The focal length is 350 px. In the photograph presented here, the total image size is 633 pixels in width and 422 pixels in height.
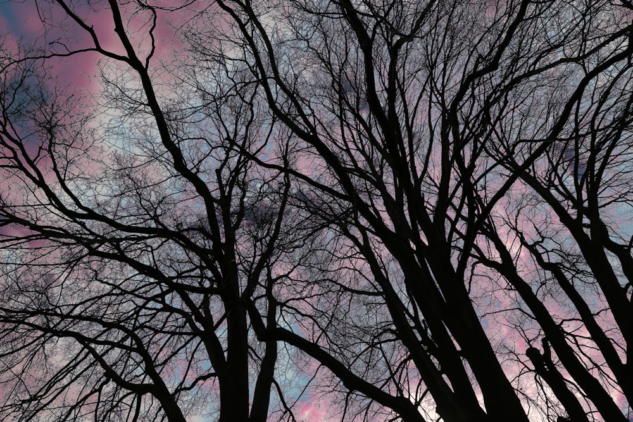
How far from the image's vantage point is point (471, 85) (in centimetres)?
378

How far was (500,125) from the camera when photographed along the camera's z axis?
562 cm

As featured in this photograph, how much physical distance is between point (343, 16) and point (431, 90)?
1.34 meters

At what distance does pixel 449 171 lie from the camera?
3615 mm

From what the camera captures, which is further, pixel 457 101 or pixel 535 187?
pixel 535 187

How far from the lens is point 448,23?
12.3ft

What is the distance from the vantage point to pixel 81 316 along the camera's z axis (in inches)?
139

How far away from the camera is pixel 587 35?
3549 mm

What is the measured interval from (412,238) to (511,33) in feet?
5.93

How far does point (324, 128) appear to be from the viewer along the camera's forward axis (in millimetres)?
4305

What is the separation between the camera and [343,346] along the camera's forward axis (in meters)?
5.17

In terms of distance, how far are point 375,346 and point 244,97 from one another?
4084 millimetres

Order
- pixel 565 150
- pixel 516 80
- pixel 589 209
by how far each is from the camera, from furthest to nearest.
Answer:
1. pixel 565 150
2. pixel 589 209
3. pixel 516 80

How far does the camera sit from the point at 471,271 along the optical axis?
15.5ft

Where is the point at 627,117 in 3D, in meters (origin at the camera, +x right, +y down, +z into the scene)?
(3.88, -1.16, 4.42)

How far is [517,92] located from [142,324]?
5.63 m

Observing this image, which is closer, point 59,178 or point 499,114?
point 499,114

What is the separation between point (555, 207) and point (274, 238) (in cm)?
400

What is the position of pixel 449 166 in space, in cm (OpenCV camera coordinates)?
(135, -45, 359)

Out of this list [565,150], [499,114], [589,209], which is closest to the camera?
[499,114]

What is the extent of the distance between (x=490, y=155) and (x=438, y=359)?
2.79 metres

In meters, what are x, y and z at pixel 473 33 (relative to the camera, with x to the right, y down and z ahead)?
(1.85, -2.09, 4.17)
